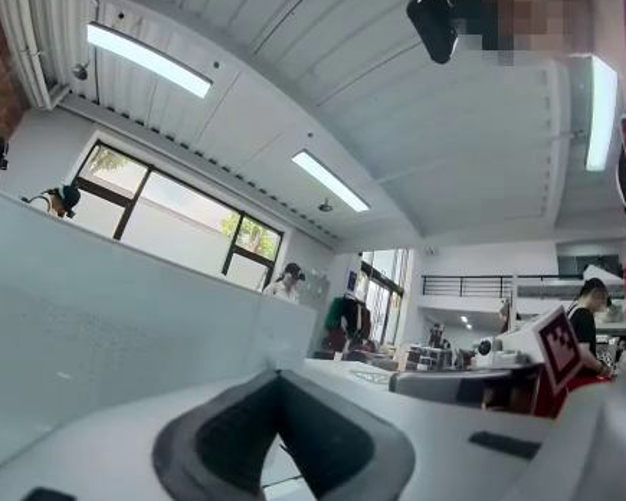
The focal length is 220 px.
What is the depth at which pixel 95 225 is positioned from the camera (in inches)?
76.40

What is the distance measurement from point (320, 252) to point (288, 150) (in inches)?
95.27

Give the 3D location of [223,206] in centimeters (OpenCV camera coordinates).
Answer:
(-145.2, -74.9, 337.1)

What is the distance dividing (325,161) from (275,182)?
92.1 cm

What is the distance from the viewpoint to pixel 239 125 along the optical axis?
7.209ft

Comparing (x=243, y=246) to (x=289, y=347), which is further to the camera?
(x=243, y=246)

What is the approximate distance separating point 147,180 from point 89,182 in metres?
0.800

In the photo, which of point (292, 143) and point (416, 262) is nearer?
point (292, 143)

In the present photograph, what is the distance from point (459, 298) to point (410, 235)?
2.943m

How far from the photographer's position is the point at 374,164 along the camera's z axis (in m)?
2.460

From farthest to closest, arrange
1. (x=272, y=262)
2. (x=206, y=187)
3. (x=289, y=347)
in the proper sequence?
(x=272, y=262) → (x=206, y=187) → (x=289, y=347)

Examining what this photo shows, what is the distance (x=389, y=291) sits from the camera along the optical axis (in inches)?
235.06

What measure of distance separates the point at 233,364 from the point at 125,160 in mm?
3535

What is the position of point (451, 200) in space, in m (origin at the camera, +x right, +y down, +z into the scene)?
(1.841, -0.670, 2.720)

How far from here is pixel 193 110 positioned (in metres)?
1.987

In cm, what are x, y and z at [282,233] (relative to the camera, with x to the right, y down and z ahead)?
(-56.7, -31.9, 410.2)

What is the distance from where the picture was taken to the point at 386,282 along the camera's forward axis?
19.590 feet

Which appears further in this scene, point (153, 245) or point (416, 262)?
point (416, 262)

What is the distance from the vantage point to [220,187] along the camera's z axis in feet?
10.137

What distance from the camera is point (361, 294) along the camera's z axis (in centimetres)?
556.2

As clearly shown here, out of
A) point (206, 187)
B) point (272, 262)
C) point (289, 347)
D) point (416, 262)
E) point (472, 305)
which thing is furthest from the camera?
point (416, 262)

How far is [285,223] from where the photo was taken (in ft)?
13.073

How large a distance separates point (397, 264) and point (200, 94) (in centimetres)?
600.1
